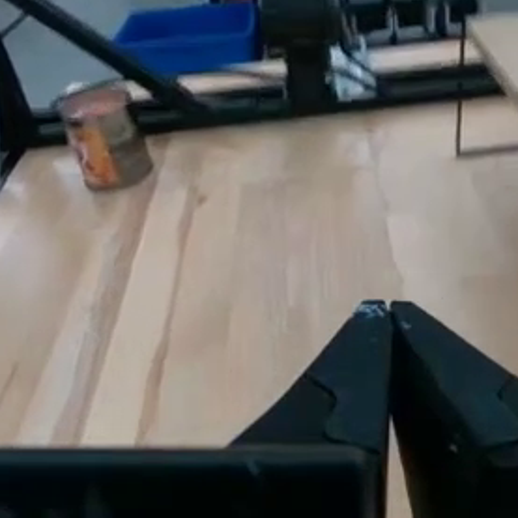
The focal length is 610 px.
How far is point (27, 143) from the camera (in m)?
0.753
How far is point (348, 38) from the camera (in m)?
0.843
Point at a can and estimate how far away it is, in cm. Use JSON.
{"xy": [107, 143], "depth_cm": 62.8}
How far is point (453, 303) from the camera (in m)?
0.475
